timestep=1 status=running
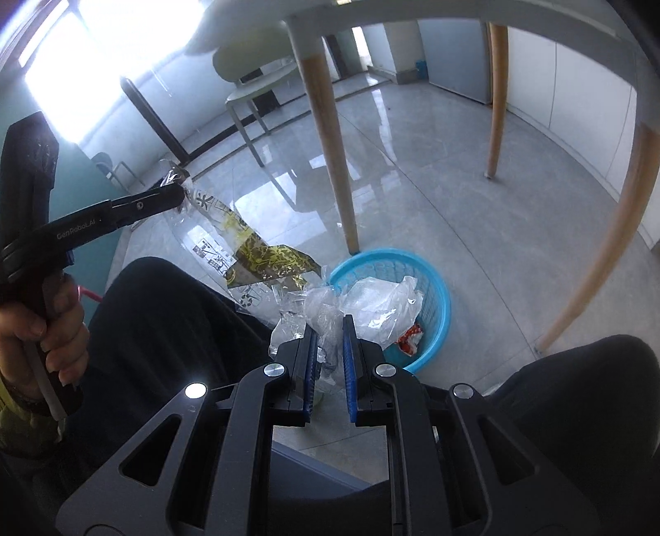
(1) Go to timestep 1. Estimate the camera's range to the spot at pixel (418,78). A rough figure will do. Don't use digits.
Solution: Fifty-five inches
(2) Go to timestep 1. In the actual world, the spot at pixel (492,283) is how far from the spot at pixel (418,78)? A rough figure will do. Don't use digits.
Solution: Sixty-three inches
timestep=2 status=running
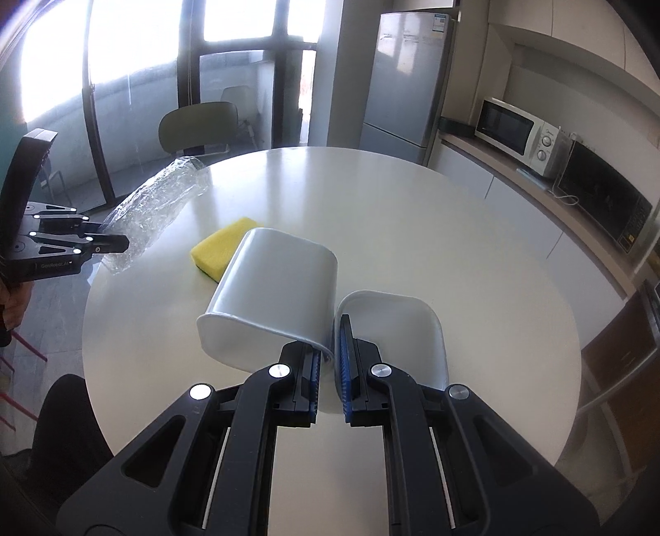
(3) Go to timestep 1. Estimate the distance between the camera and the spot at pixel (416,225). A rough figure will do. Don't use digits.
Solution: Thirty-two inches
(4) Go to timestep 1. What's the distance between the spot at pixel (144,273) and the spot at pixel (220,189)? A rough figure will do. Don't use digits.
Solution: Forty-nine inches
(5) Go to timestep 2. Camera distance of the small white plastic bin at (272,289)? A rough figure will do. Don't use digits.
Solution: Five inches
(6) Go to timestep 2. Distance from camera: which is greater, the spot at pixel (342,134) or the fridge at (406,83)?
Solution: The spot at pixel (342,134)
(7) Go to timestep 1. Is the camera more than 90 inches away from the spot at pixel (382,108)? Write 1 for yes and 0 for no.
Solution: 0
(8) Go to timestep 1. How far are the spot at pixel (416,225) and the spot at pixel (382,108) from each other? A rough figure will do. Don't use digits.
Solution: Thirty-six inches
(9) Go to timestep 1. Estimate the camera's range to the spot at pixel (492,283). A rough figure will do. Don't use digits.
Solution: Twenty-five inches
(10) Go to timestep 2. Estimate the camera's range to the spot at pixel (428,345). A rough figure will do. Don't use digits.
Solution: Six inches
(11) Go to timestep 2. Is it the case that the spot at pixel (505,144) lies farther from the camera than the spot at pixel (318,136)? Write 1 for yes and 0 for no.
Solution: 0
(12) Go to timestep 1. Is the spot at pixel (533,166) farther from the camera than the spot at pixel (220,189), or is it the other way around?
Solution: The spot at pixel (220,189)
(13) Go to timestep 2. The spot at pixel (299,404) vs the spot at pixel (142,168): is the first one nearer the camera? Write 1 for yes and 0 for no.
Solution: 1
